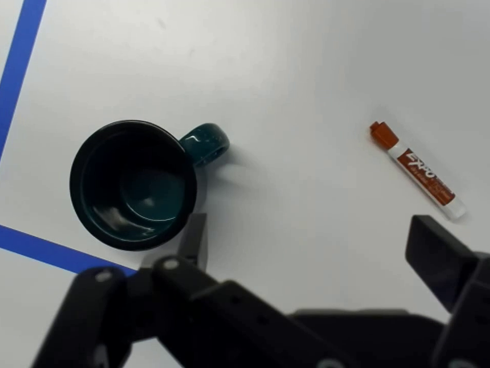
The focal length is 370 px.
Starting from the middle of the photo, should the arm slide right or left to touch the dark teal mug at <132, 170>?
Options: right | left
left
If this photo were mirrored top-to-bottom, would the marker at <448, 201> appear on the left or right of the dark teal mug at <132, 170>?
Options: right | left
right
